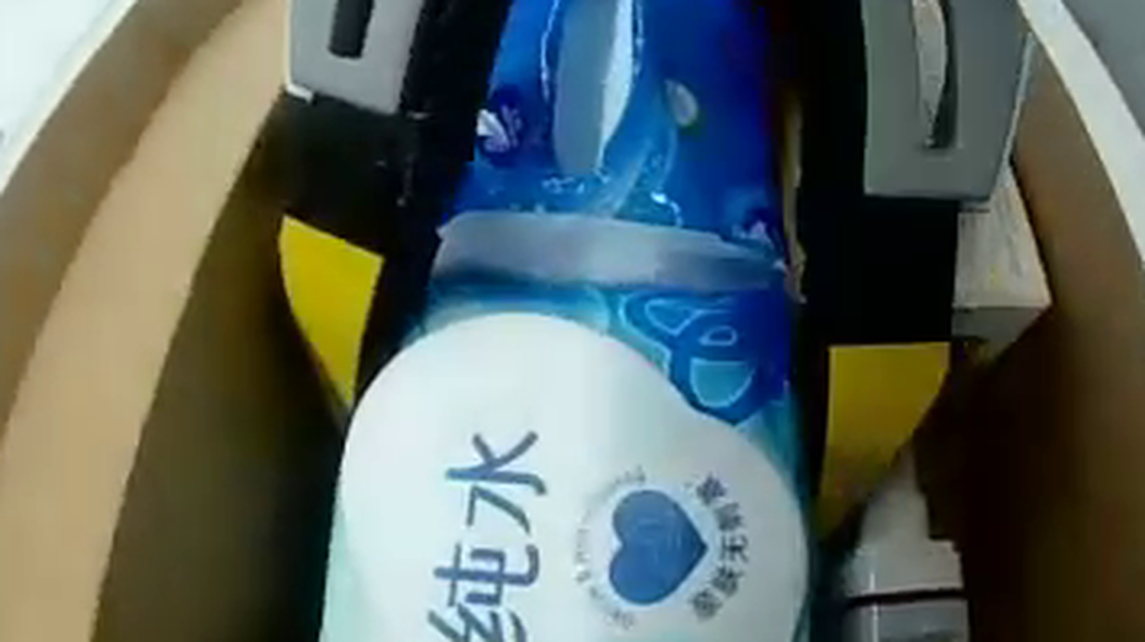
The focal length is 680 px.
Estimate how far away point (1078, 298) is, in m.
0.096
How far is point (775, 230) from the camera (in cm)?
16.0
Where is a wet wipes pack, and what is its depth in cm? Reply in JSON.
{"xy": [569, 559], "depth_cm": 9.6}
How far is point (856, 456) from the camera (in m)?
0.104
